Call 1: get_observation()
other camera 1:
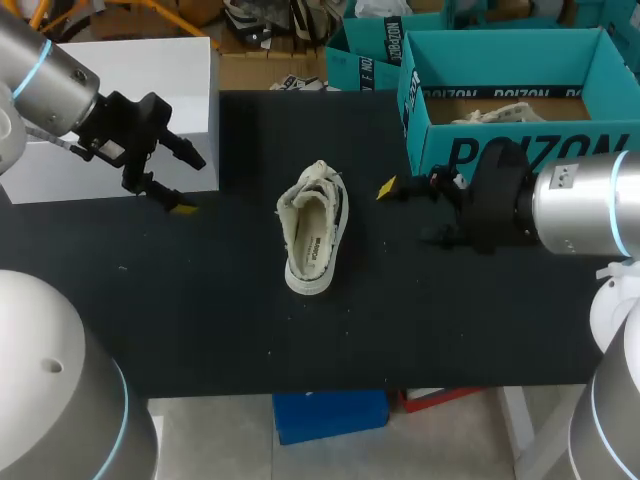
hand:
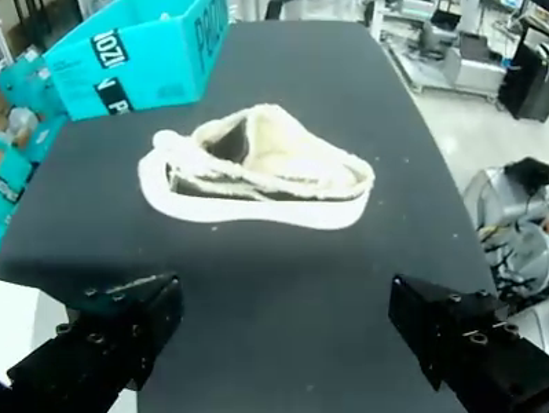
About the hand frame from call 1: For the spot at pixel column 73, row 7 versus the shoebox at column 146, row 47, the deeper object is the spot at pixel column 73, row 7.
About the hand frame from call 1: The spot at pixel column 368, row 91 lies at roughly 46 cm from the camera.
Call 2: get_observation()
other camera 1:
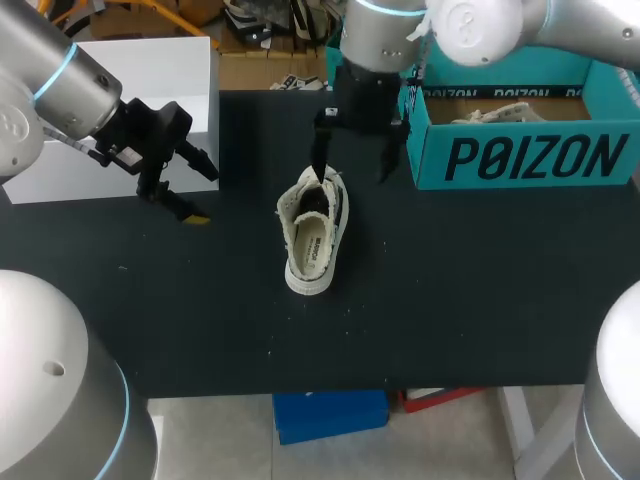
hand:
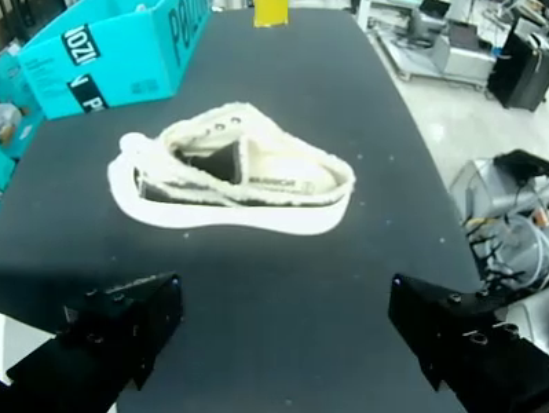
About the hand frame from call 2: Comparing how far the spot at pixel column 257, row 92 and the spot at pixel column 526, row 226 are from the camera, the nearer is the spot at pixel column 257, row 92.
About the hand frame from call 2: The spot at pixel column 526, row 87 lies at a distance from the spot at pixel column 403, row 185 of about 214 cm.
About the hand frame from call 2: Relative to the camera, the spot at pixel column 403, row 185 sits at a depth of 33 cm.
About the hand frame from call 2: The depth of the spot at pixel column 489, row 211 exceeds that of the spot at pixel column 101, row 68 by 47 cm.
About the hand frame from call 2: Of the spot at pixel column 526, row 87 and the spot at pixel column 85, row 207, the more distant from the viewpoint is the spot at pixel column 526, row 87.
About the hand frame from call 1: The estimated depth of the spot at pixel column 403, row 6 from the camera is 232 cm.
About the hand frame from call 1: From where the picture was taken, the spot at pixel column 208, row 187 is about 28 cm away.
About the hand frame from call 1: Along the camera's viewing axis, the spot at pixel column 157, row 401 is 21 cm out.
